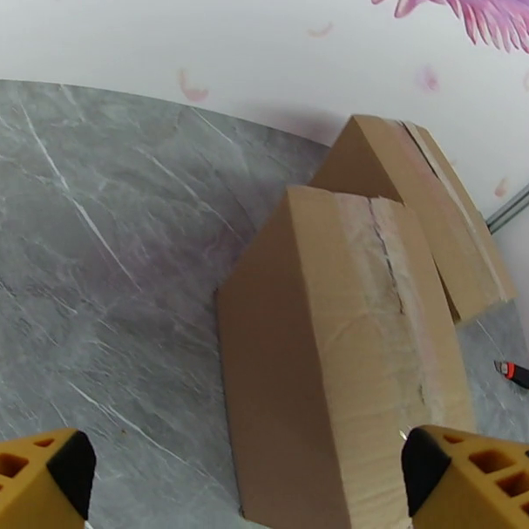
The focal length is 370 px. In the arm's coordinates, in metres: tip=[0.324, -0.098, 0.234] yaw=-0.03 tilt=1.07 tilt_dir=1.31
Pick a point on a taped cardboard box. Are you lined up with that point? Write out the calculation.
Taped cardboard box: at (341, 355)
Where the gripper would land if lowered vertically: (149, 458)
Gap right in the picture ≈ 0.078 m
Gap up in the picture ≈ 0.056 m
Picture right, in the arm's axes = (cos(yaw), sin(yaw)) = (cos(-0.03), sin(-0.03)) = (1.000, -0.030)
Picture up, in the arm's axes = (-sin(yaw), cos(yaw)) = (0.030, 1.000)
Move = gap right × picture right + gap up × picture up = 0.078 × (1.000, -0.030) + 0.056 × (0.030, 1.000) = (0.080, 0.054) m
Goal = tip + move = (0.324, -0.098) + (0.080, 0.054) = (0.404, -0.044) m
Distance to move = √(0.080² + 0.054²) = 0.097 m
Lined up (within 0.02 m)? 0.097 ≥ 0.02, so no
